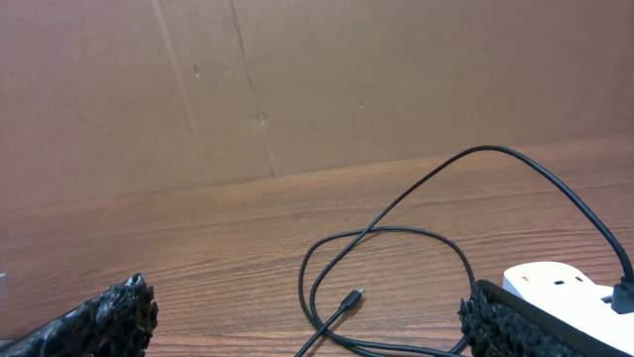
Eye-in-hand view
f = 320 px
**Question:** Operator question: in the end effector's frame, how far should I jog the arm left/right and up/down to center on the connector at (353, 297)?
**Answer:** Aligning the claw with the connector at (353, 297) in gripper coordinates takes 37 millimetres right and 170 millimetres down.

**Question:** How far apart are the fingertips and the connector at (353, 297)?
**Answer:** The distance separating the connector at (353, 297) from the fingertips is 242 millimetres.

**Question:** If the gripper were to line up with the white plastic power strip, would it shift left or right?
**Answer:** The white plastic power strip is positioned to the gripper's right.

